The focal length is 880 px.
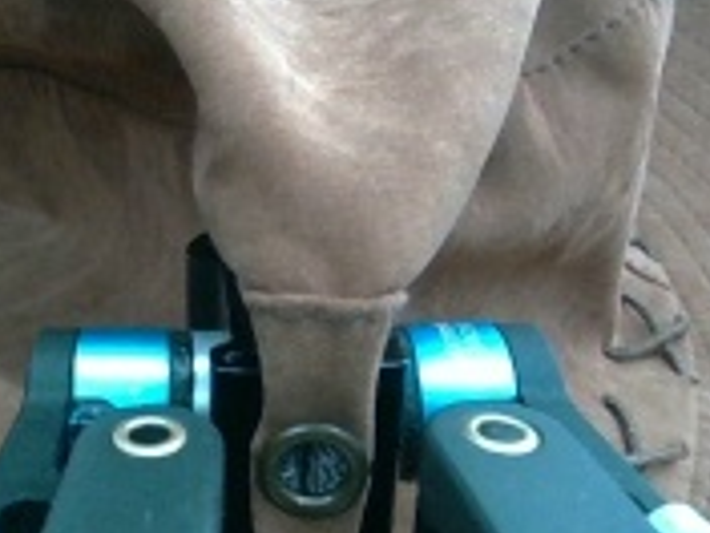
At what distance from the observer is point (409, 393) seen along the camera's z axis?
9.0 centimetres

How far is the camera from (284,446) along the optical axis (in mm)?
84

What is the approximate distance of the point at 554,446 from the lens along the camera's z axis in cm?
7.7

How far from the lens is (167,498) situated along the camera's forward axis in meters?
0.07

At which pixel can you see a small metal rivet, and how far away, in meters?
(312,466), 0.085 meters

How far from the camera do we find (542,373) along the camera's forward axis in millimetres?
92

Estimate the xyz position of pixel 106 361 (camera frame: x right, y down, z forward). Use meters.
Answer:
(-0.025, 0.010, 0.086)

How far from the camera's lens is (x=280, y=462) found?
0.277 ft

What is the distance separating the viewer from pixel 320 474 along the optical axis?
0.09 meters

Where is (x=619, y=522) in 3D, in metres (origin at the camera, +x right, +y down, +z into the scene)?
(0.018, 0.018, 0.068)

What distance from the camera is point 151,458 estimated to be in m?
0.07
